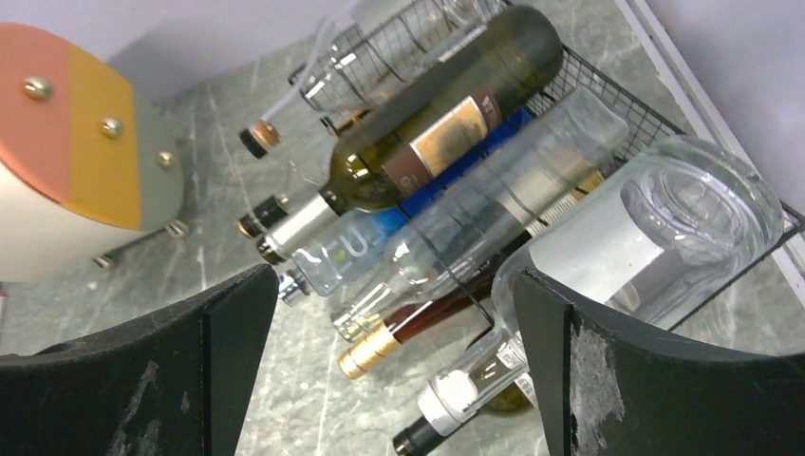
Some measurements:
Q: What would the camera-frame (x right, y down, z forward) coordinates of the dark green wine bottle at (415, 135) be, in centimeters, if you shifted the origin to the gripper's fingertips?
A: 1.0, -8.7, 16.3
